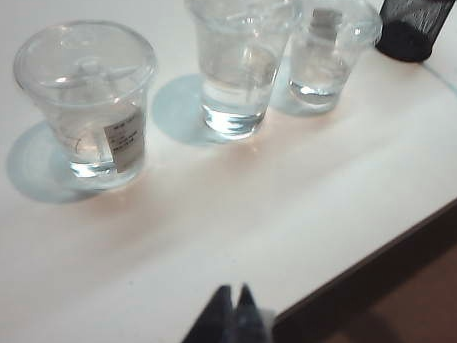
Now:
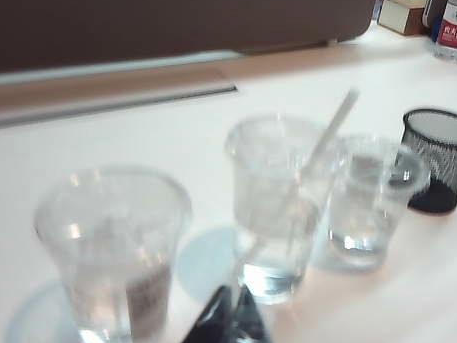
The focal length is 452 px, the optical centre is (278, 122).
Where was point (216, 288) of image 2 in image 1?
[187, 127]
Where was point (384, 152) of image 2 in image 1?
[342, 6]
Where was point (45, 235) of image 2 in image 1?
[24, 83]
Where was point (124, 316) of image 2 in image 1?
[107, 150]
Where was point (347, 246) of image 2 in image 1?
[304, 92]
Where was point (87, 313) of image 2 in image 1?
[74, 148]
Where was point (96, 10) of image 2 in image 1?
out of view
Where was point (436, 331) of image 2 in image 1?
[373, 161]
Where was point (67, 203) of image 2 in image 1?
[40, 54]
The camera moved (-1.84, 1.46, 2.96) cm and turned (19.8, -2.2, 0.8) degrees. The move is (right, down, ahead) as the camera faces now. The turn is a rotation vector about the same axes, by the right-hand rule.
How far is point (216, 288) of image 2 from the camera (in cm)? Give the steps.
Same point in image 1: (187, 127)
Lens distortion: small
With the camera's turn undone = (187, 127) rotated by (-19.8, 2.2, -0.8) degrees = (201, 291)
Disparity in x = 201 - 216 = -15 px
Pixels from centre = 201 - 278 = -77 px
Depth = (focal length * move right - pixels from centre * move ahead) / disparity = (452 * (-1.84) - (-77) * 2.96) / (-15) = (-831.68 - (-227.92)) / (-15) = -603.76 / (-15) = 40.3 cm
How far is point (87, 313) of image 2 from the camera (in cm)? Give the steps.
Same point in image 1: (74, 148)
Lens distortion: small
With the camera's turn undone = (74, 148) rotated by (-19.8, 2.2, -0.8) degrees = (80, 316)
Disparity in x = 80 - 87 = -7 px, too small to triangulate
Depth ≈ 29.7 cm
